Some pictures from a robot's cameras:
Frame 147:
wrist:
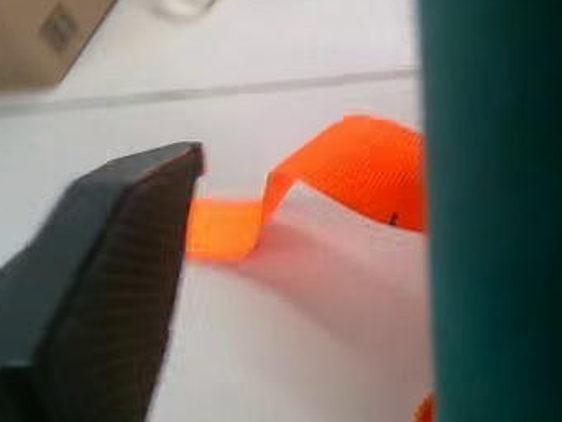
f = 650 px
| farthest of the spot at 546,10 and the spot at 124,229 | the spot at 124,229 |
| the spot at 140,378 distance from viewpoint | 7.6 cm |
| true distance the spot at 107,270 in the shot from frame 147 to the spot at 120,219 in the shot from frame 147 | 0.6 cm |
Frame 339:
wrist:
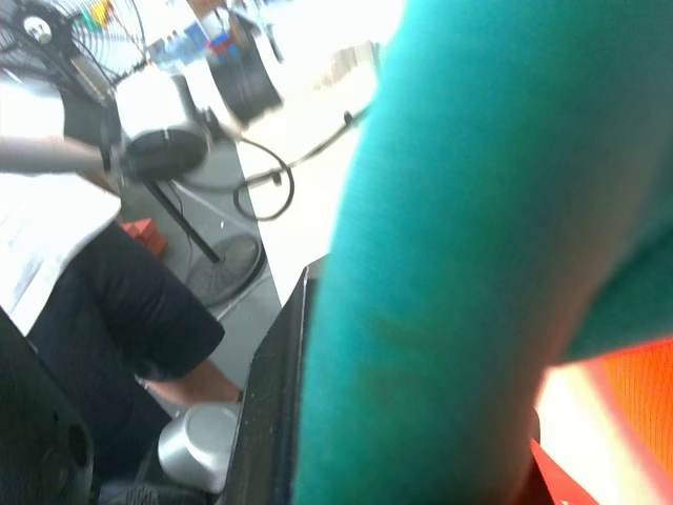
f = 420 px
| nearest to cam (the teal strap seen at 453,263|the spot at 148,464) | the teal strap seen at 453,263 |
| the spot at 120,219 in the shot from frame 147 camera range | 7.2 cm |
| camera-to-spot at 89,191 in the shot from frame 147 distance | 8.0 cm |
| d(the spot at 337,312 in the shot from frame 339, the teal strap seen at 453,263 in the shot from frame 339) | 2.0 cm |
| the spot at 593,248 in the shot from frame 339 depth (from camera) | 6.6 cm |
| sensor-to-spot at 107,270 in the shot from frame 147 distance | 6.9 cm |
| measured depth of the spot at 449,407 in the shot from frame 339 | 6.3 cm |
